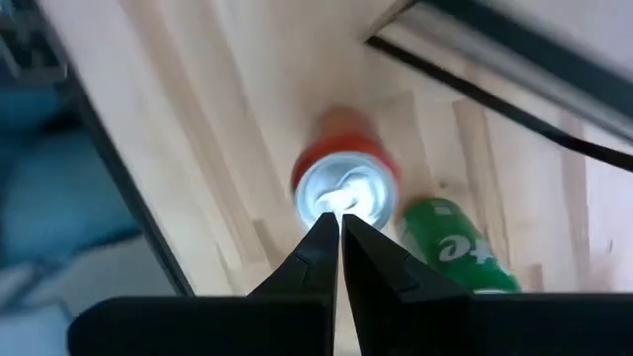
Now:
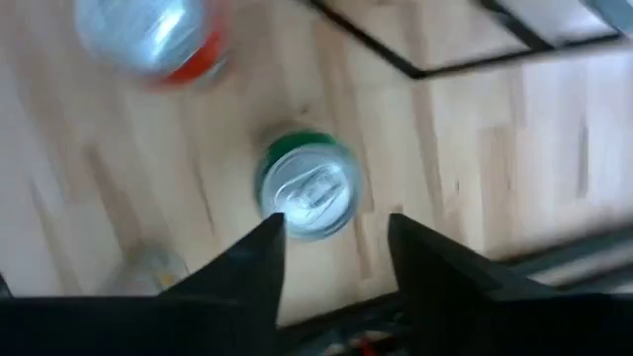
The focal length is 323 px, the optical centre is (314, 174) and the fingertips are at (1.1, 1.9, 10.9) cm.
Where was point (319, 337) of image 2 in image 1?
out of view
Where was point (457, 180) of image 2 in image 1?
[610, 242]
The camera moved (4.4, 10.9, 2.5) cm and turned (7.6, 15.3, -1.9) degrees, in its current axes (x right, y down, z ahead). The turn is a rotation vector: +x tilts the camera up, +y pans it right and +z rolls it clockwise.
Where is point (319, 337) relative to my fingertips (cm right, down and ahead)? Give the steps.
Same point in image 1: out of view, so can't triangulate
Depth ≈ 30.9 cm
Right of the camera = (x - centre x) × depth / focal length = (319 - 314) × 30.9 / 323 = 0.5 cm
Down from the camera = (y - centre y) × depth / focal length = (337 - 174) × 30.9 / 323 = 15.6 cm
From the fingertips = (right, down, depth) - fingertips = (0.5, 15.6, 30.9) - (1.1, 1.9, 10.9) = (-0.6, 13.7, 20.0) cm
Would the fingertips close on that exact spot? no
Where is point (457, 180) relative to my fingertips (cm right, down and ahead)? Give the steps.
Same point in image 1: (610, 242)
Lens distortion: small
Corrected for the turn = (610, 242) rotated by (-7.6, -15.3, 1.9) degrees = (484, 279)
Disparity in y = 279 - 180 = 99 px
Pixels from centre = 279 - 174 = 105 px
Depth = (focal length × move down - pixels from centre × move ahead) / disparity = (323 × 10.9 - 105 × 2.5) / 99 = (3520.7 - 262.5) / 99 = 3258.2 / 99 = 32.9 cm
Right of the camera = (x - centre x) × depth / focal length = (457 - 314) × 32.9 / 323 = 14.6 cm
Down from the camera = (y - centre y) × depth / focal length = (180 - 174) × 32.9 / 323 = 0.6 cm
From the fingertips = (right, down, depth) - fingertips = (14.6, 0.6, 32.9) - (1.1, 1.9, 10.9) = (13.5, -1.3, 22.0) cm
Would the fingertips close on that exact spot? no
